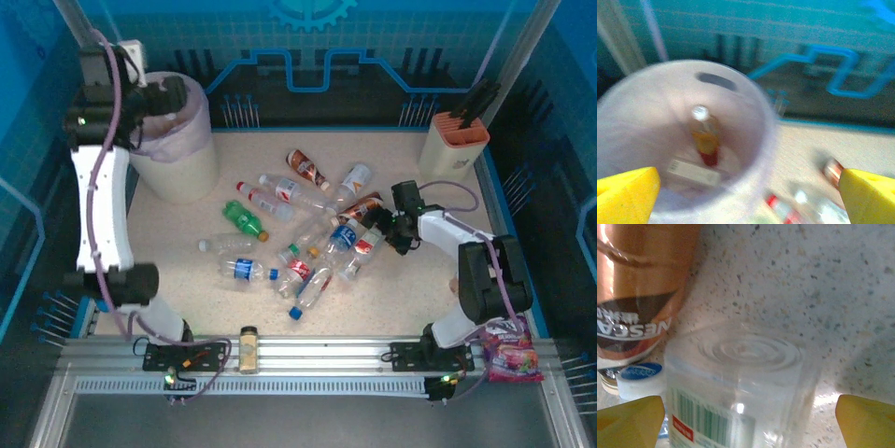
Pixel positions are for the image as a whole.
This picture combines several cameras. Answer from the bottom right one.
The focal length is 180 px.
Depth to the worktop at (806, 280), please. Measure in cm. 9.2 cm
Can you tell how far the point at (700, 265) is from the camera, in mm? 116 mm
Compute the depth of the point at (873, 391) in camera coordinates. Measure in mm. 93 mm
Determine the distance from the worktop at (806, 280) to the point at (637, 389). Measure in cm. 11.5 cm
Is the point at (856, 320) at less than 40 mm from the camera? no
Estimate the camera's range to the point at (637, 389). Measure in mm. 109 mm
